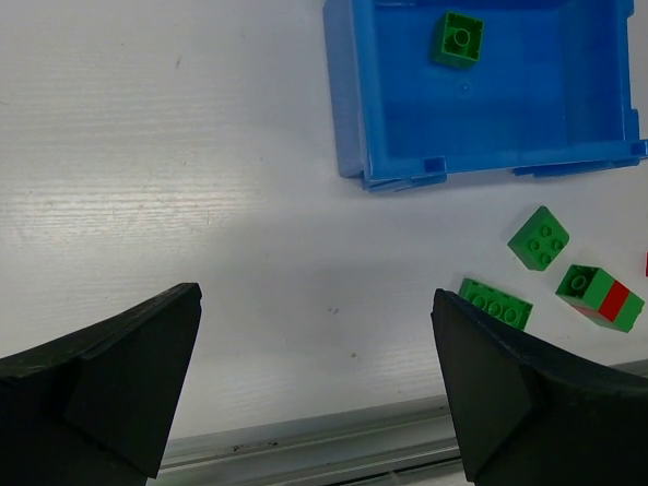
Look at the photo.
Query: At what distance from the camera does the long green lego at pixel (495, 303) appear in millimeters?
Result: 350mm
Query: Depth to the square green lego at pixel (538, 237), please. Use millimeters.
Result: 349mm
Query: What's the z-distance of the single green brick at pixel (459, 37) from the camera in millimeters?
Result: 328mm
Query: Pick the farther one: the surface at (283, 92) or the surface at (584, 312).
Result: the surface at (584, 312)
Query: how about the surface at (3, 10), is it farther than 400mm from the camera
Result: no
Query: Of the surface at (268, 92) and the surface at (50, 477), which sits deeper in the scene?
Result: the surface at (268, 92)
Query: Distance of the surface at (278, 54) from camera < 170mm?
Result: no
